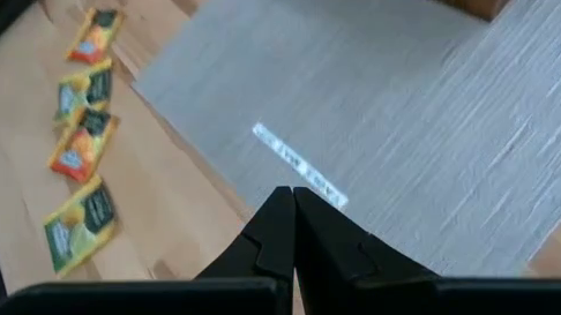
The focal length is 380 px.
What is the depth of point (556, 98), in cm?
23.2
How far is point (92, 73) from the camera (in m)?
0.43
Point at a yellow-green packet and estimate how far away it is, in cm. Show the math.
Location: (79, 226)
Edges: (51, 252), (111, 199)
Span in pixels = sqrt((111 - 51)^2 + (252 - 199)^2) = 80 px
Actual span ≈ 7.8 cm
Depth = focal length * actual span / span in pixels = 380 * 7.8 / 80 = 37.0 cm
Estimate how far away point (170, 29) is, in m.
0.41
